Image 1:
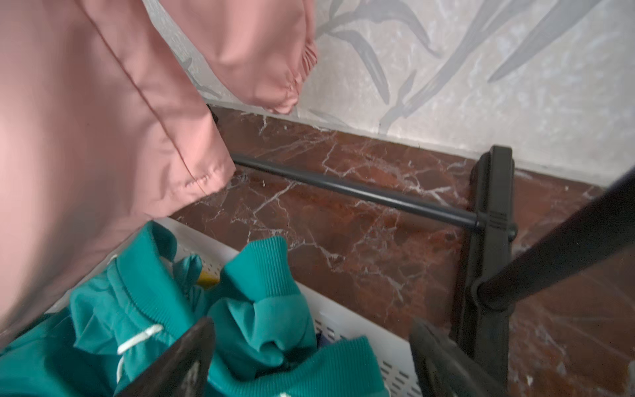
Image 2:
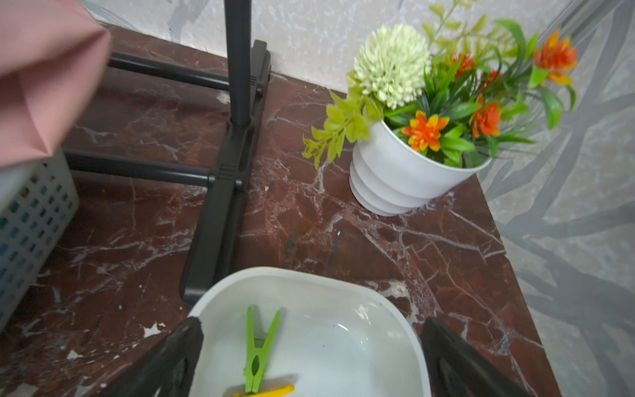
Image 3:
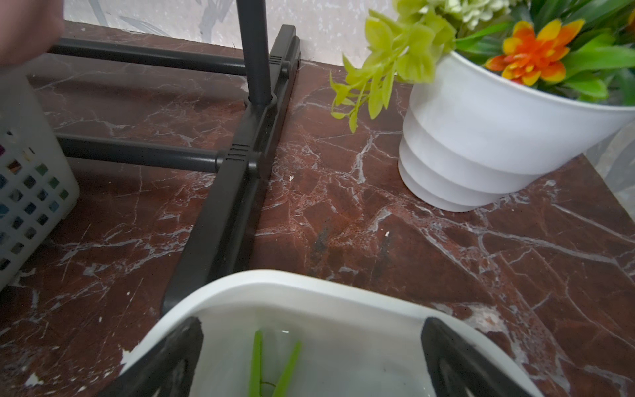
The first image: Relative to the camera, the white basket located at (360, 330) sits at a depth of 0.15 meters.
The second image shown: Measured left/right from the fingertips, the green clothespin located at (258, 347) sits 0.04 meters left.
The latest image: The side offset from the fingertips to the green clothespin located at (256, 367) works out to 0.03 meters left.
